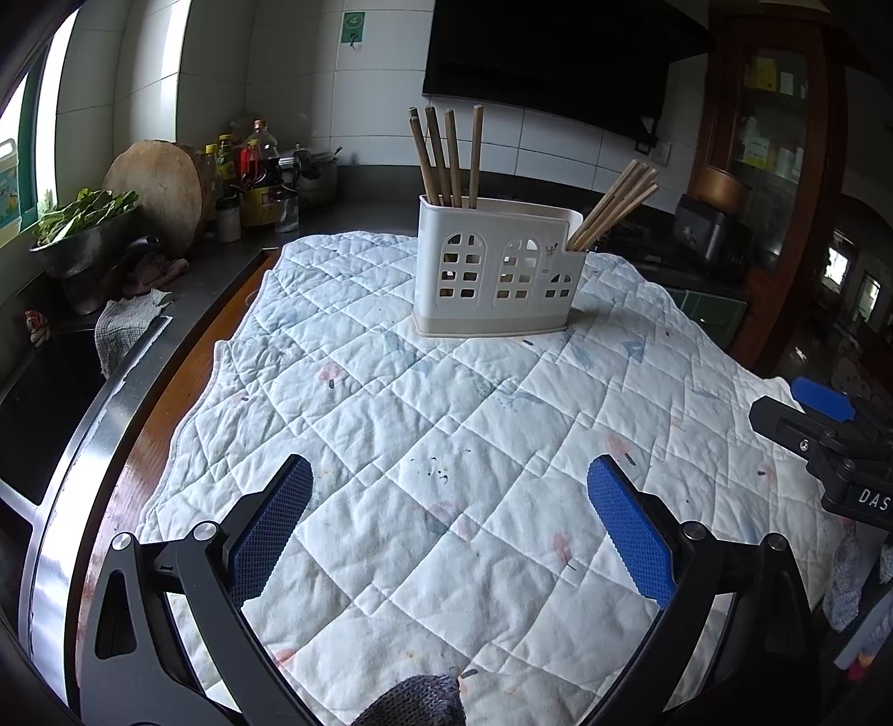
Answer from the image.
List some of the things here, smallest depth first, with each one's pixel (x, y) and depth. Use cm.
1. white quilted mat: [450, 521], 20.9 cm
2. wooden chopstick: [433, 130], 22.8 cm
3. wooden chopstick: [428, 178], 26.9 cm
4. white plastic utensil holder: [497, 267], 34.1 cm

